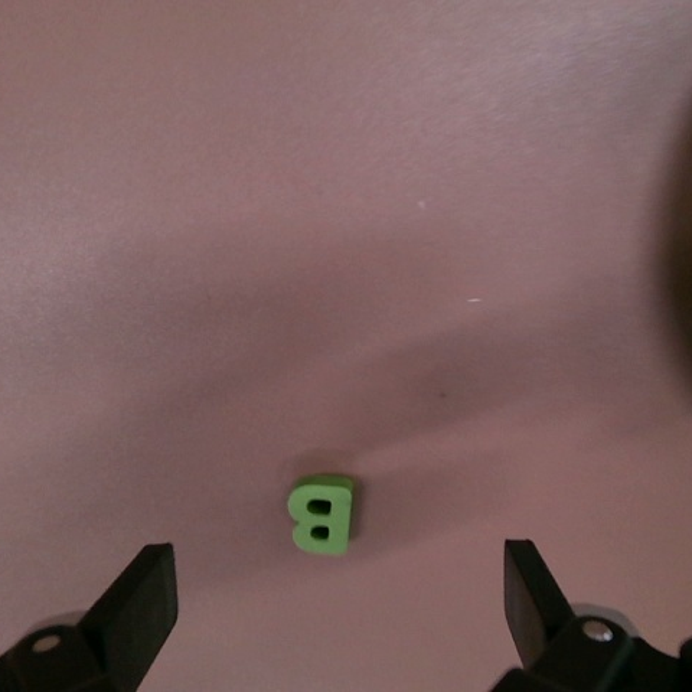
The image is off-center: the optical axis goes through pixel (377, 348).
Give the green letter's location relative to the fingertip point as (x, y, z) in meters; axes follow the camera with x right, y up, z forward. (-0.011, 0.002, 0.052)
